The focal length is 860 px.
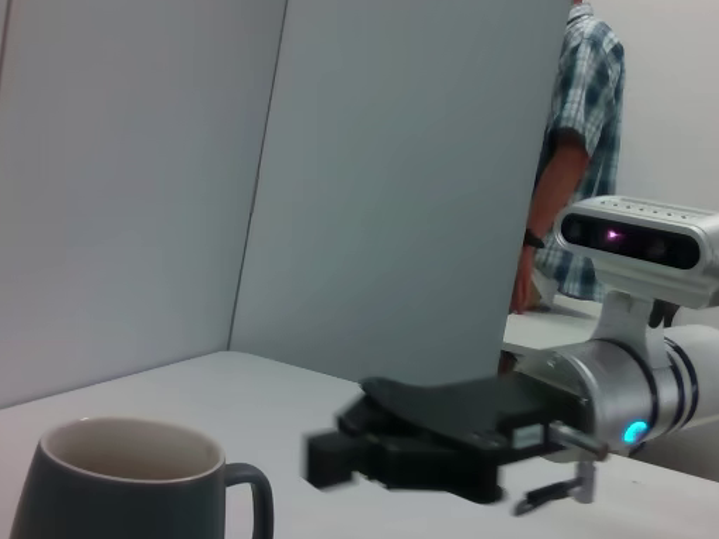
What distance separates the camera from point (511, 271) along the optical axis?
1131 mm

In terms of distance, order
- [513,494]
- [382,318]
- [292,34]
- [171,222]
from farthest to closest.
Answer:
1. [382,318]
2. [292,34]
3. [171,222]
4. [513,494]

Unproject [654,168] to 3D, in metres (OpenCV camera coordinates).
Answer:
(0.799, -0.274, 2.371)

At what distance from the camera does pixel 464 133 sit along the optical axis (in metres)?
1.06

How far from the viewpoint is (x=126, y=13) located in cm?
68.2

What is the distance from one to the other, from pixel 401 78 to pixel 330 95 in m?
0.09

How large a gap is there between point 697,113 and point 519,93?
1424mm

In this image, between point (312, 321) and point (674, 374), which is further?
point (312, 321)

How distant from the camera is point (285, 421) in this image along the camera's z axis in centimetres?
74.4

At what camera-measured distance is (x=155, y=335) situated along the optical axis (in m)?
0.83

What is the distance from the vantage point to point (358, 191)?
1016mm

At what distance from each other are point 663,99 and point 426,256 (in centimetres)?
153.2

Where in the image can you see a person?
[577, 162]

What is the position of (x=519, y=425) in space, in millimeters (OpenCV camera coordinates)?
(77, 75, 422)

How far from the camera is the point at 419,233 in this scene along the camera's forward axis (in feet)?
3.48

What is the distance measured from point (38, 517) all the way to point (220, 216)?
570 mm

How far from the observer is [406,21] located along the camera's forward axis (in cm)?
100.5

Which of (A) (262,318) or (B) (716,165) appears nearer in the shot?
(A) (262,318)
